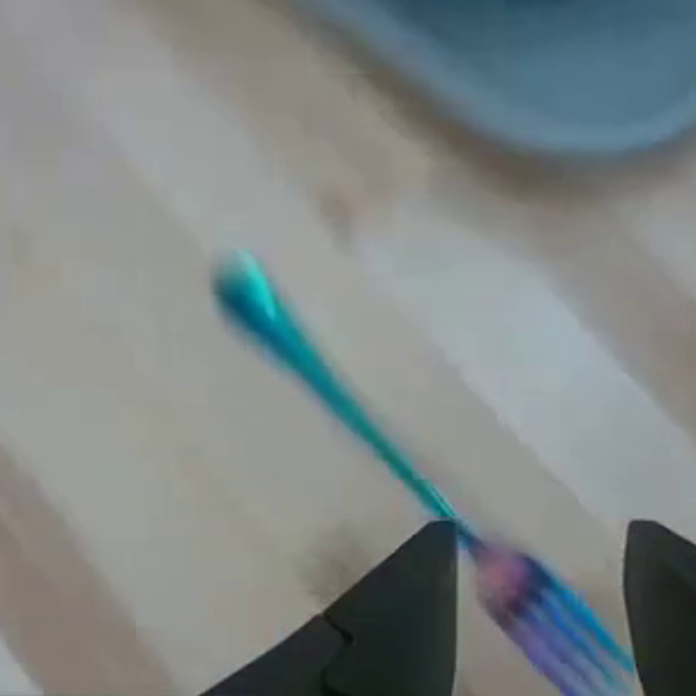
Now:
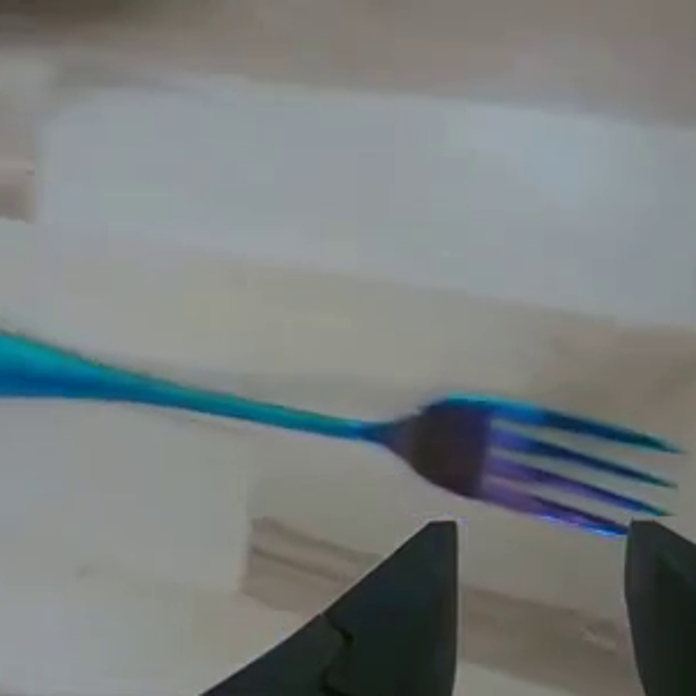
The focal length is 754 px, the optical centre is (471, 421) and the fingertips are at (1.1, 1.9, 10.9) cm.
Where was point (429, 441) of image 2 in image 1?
[501, 580]
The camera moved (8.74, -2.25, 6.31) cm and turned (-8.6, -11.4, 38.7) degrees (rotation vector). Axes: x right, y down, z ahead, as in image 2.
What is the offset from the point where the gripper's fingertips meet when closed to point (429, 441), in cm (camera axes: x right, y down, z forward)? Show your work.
Match in image 1: (501, 580)
Lens distortion: small
With the camera's turn undone = (501, 580) rotated by (8.6, 11.4, -38.7) degrees = (701, 372)
Disparity in x = 701 - 429 = 272 px
Pixels from centre = 701 - 471 = 230 px
Depth = (focal length * move right - pixels from centre * move ahead) / disparity = (754 * 8.74 - 230 * 6.31) / 272 = (6589.96 - 1451.3) / 272 = 5138.66 / 272 = 18.9 cm
Right of the camera = (x - centre x) * depth / focal length = (429 - 471) * 18.9 / 754 = -1.1 cm
Down from the camera = (y - centre y) * depth / focal length = (441 - 421) * 18.9 / 754 = 0.5 cm
From the fingertips = (right, down, depth) - fingertips = (-1.1, 0.5, 18.9) - (1.1, 1.9, 10.9) = (-2.2, -1.4, 8.0) cm
Would the fingertips close on that exact spot? no
